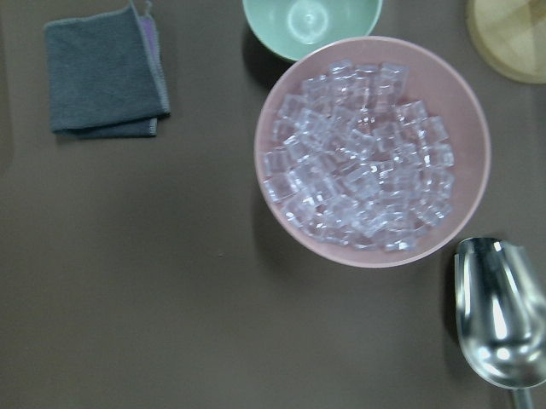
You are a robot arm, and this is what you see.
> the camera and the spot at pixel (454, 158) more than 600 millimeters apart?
no
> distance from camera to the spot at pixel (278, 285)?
About 42.9 centimeters from the camera.
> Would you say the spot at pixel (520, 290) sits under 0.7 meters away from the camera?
yes
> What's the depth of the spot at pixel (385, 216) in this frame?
Estimated at 35.9 centimeters.
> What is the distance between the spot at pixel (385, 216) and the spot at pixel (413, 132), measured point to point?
I get 8.8 centimeters.
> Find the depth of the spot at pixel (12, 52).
The camera is 43.9 centimeters from the spot at pixel (12, 52).
